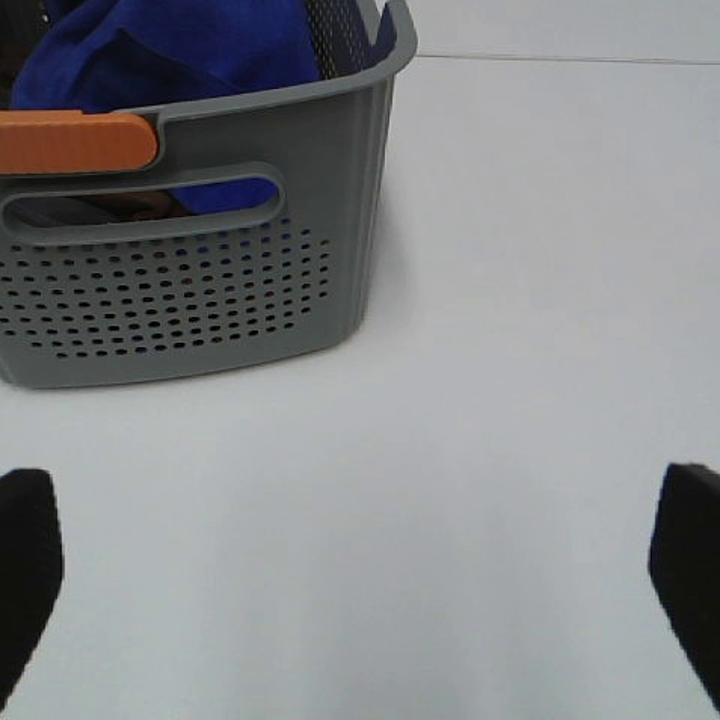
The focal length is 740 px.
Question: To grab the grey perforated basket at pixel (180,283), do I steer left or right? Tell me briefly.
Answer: It's left for the grey perforated basket at pixel (180,283).

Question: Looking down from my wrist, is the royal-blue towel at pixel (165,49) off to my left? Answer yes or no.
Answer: Yes.

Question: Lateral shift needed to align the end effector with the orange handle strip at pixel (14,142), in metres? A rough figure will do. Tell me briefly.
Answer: It's 0.13 meters to the left.

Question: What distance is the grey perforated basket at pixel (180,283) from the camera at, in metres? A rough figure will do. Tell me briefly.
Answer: I'd say 0.38 meters.

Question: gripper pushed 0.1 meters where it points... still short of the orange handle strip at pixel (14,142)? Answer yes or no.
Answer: Yes.

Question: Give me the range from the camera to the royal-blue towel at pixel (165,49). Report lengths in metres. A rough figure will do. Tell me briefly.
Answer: The depth is 0.46 meters.

